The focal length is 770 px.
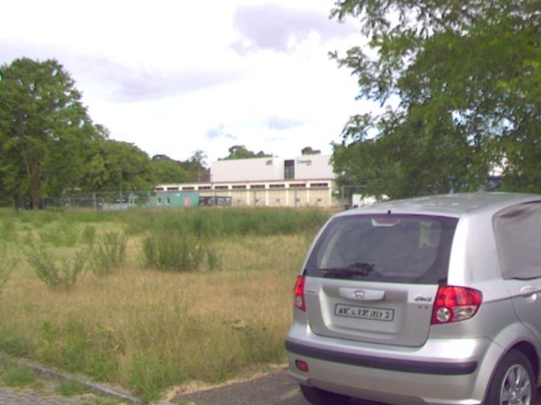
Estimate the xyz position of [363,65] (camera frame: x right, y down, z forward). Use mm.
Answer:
(1526, -2175, 12422)

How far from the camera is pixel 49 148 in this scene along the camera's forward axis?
5580cm

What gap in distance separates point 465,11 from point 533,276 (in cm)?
580

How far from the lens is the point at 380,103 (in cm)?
1190

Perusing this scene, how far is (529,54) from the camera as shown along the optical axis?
7444mm

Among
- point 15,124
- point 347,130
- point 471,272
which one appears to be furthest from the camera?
point 15,124

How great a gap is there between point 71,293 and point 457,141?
21.5 ft

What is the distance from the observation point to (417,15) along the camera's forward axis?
951cm

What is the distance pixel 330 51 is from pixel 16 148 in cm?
5095

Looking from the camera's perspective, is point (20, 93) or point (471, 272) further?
point (20, 93)

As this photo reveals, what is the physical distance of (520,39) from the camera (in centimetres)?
853

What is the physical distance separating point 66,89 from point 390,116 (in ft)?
172

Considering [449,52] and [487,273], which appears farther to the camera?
[449,52]

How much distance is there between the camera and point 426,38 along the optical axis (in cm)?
790

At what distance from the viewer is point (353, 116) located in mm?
11049

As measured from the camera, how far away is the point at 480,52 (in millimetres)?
8426

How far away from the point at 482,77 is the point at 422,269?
13.3ft

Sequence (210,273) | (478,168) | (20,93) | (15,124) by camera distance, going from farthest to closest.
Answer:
(15,124), (20,93), (210,273), (478,168)

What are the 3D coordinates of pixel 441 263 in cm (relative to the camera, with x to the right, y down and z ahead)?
(110, 38, 482)

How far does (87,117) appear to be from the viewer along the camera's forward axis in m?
58.5

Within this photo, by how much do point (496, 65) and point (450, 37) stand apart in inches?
25.6

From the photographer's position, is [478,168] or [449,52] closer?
[449,52]

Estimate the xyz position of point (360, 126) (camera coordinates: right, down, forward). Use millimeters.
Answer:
(1200, -978, 10047)
